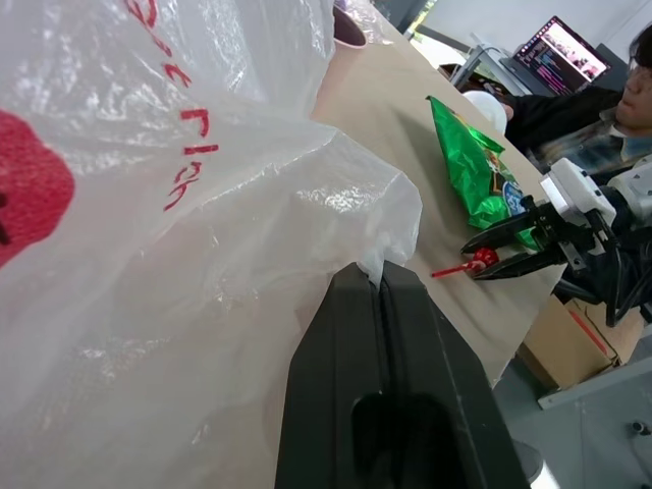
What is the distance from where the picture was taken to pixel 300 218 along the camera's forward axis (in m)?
0.114

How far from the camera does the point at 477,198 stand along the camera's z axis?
40.2 cm

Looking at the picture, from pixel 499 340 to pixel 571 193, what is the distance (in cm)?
12.8

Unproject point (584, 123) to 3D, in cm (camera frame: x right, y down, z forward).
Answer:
(66.2, -31.7, 104.5)

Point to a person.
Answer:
(639,100)

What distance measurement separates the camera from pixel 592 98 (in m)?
1.052

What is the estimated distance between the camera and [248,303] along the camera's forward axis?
0.384 feet

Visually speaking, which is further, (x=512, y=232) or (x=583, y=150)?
(x=583, y=150)

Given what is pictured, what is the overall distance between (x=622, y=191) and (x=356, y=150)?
0.970ft

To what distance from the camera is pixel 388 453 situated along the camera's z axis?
0.205 feet

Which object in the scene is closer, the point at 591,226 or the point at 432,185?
the point at 591,226

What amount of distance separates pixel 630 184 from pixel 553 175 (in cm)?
7.4

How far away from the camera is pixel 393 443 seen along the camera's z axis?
0.204 feet

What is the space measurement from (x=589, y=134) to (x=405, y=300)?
1.173 m

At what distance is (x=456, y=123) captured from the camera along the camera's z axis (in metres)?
0.462

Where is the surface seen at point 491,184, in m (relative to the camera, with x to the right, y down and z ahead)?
(0.166, -0.062, 0.412)

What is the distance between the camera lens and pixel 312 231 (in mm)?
110
